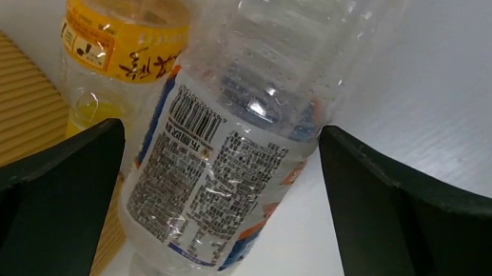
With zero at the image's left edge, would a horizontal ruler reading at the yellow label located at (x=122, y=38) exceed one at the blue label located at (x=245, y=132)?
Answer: No
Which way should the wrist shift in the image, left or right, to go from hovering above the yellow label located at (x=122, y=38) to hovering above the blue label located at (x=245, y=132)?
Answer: Right
